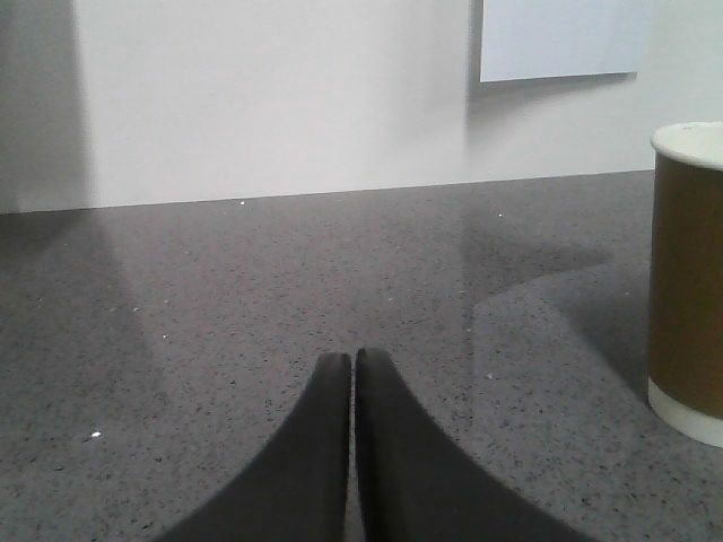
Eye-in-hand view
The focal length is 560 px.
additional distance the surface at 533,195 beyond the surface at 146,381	28 cm.
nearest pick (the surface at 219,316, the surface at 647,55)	The surface at 219,316.
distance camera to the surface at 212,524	6 cm.
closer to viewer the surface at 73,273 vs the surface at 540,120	The surface at 73,273.
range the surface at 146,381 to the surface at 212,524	27 cm.
